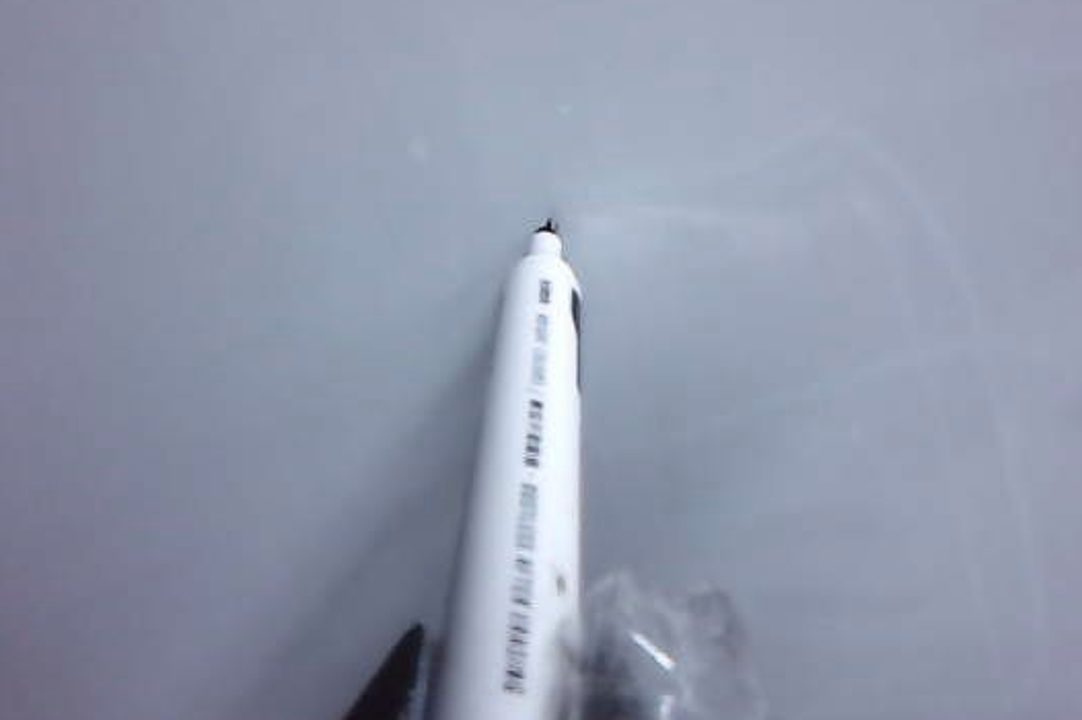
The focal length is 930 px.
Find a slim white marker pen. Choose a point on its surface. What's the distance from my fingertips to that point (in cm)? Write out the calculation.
Where the fingertips would meet: pixel (512, 645), depth: about 9.6 cm
Slim white marker pen: pixel (494, 704), depth: about 8.2 cm
Ahead = object depth - fingertip depth = 8.2 - 9.6 = -1.4 cm
Right of the fingertips: about 0.0 cm
Down from the fingertips: about 0.0 cm
Distance = sqrt(ahead^2 + right^2 + down^2) = sqrt((-1.4)^2 + 0.0^2 + 0.0^2) = 1.4 cm
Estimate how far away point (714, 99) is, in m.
0.173
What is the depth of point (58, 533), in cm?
23.5
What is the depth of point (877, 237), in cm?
17.1
